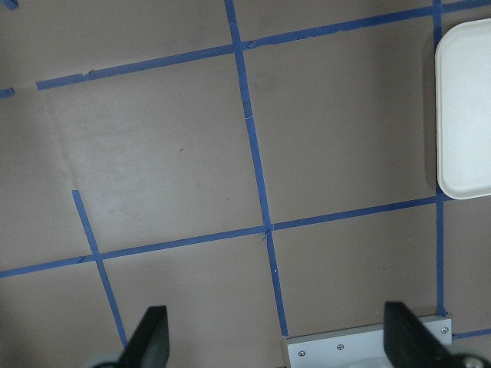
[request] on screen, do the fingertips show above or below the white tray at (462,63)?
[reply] below
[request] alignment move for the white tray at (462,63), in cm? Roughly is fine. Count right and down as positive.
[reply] [+25, -17]
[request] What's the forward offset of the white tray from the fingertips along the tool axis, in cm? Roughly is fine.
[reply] 29
